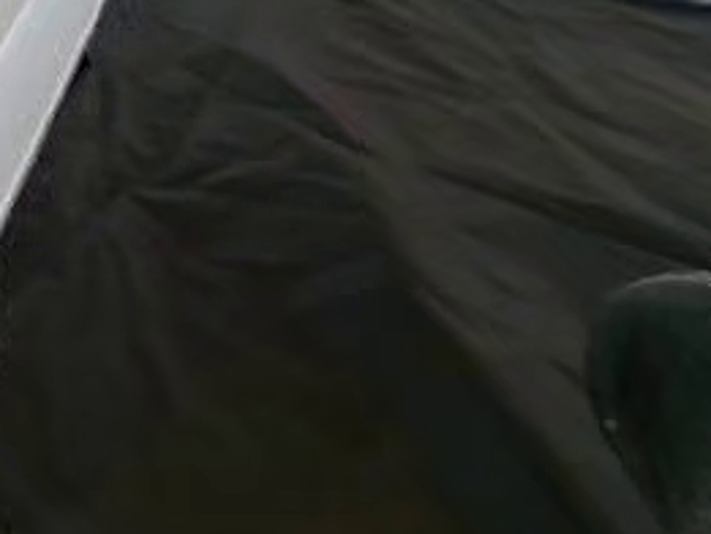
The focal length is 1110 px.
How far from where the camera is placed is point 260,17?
18.97 inches

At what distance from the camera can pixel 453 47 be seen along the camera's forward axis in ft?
1.695

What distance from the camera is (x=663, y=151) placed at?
48.1 cm

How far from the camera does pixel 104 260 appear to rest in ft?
0.941

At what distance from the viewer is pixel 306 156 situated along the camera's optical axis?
376 mm

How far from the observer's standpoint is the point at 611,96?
0.520 meters

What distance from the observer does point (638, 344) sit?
95mm

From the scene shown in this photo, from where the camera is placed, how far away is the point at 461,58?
50.4 centimetres

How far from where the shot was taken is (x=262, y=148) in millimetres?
371

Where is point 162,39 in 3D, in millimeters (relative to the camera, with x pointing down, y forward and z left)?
(-91, 434, 78)
